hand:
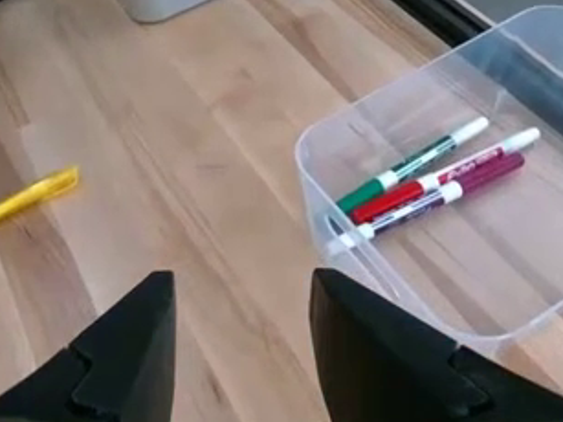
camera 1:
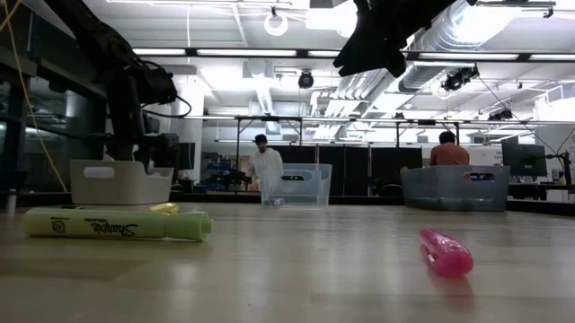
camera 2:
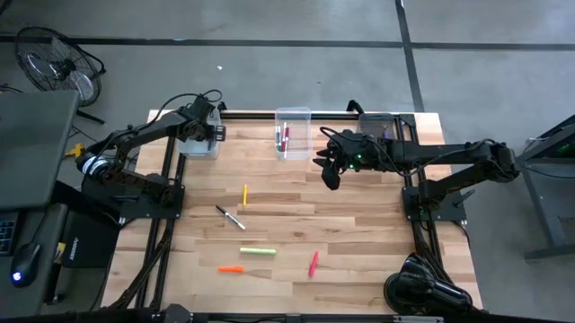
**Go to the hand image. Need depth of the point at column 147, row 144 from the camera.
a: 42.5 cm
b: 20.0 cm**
a

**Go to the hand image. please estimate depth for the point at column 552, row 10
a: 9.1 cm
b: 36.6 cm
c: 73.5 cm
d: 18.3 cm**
b

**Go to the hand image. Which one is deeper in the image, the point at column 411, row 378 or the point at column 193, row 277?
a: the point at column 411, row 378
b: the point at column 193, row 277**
b

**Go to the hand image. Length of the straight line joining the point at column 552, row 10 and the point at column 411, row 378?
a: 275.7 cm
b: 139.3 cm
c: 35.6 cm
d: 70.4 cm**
c

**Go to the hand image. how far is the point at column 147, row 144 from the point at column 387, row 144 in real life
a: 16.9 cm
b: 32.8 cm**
a

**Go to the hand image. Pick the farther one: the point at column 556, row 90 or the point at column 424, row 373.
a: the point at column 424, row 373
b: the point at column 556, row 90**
b

